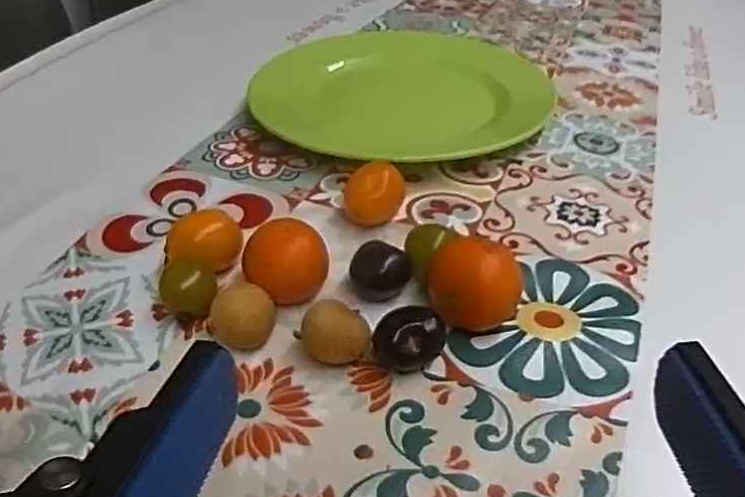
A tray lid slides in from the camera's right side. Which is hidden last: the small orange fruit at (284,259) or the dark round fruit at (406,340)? the small orange fruit
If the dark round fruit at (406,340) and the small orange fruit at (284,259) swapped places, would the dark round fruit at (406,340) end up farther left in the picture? yes
